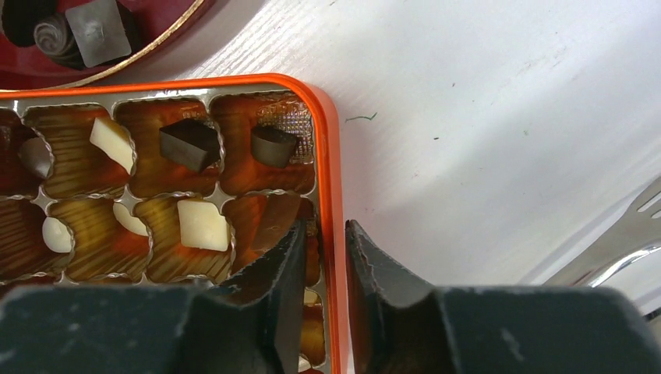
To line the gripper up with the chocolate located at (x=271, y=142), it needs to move 1.0 in to the left.
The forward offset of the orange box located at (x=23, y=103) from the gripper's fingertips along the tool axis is 1.5 in.
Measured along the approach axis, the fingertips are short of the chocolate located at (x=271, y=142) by 1.4 in.
